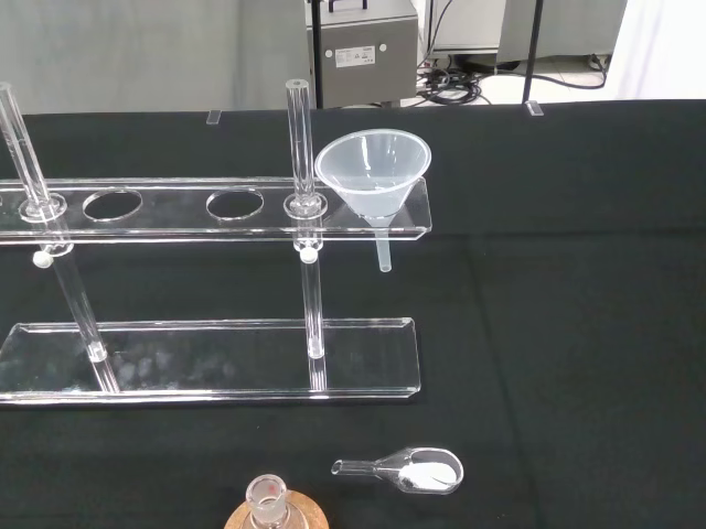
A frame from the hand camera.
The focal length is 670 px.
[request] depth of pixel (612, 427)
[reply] The distance from the camera to pixel (612, 427) comes out to 60.0 centimeters.
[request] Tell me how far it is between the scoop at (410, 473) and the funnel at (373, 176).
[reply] The direct distance between the scoop at (410, 473) and the funnel at (373, 176) works out to 24.4 centimeters.
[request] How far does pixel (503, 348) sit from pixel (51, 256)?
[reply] As the crow flies, pixel (51, 256) to pixel (503, 348) is 41.8 centimeters.
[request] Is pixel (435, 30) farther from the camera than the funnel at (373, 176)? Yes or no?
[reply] yes
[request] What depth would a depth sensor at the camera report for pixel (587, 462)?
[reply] The estimated depth of pixel (587, 462) from the camera is 57.2 centimeters.
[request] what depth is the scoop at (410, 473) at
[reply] Looking through the camera, the scoop at (410, 473) is about 54.8 centimeters away.
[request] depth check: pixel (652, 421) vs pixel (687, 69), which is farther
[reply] As for pixel (652, 421) and pixel (687, 69), the farther away is pixel (687, 69).
